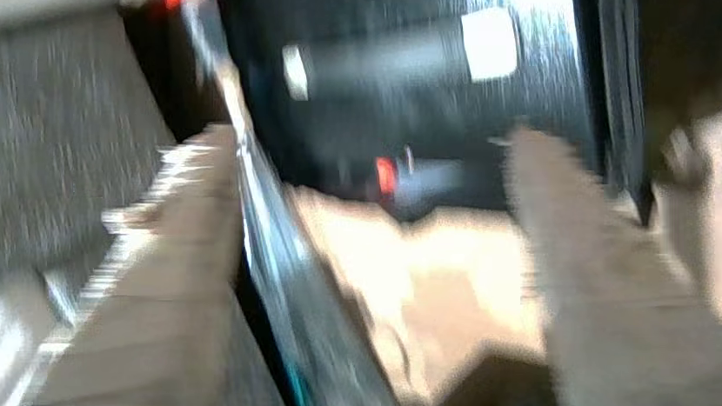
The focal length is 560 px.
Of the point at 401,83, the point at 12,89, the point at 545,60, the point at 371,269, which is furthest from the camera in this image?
the point at 371,269

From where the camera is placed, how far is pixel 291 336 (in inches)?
34.36

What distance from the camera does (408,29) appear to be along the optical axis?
1.168ft

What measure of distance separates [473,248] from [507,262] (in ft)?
0.127

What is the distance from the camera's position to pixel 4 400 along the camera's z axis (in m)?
0.637

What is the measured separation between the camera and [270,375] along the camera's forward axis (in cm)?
89.0

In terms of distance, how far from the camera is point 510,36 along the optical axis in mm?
313

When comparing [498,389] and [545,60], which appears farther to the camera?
[498,389]

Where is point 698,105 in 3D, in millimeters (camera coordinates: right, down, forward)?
(239, -69, 412)

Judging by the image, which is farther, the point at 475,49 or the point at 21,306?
the point at 21,306

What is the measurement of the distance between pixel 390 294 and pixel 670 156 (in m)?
0.396

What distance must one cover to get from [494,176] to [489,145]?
2.3 centimetres

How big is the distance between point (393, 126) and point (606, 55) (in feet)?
0.509

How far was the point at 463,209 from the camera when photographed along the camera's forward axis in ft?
1.322

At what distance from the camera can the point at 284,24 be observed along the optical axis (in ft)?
1.413

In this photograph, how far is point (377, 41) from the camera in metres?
0.376

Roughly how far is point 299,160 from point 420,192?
0.125m

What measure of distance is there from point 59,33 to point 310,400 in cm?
63.2

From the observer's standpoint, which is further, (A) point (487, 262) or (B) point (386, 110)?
(A) point (487, 262)

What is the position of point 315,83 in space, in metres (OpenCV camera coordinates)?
(-0.036, -0.093, 0.435)

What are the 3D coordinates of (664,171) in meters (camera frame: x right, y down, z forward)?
(0.233, -0.024, 0.448)

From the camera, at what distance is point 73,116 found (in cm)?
64.8

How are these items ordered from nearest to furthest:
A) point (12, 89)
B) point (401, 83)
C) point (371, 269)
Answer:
point (401, 83), point (12, 89), point (371, 269)
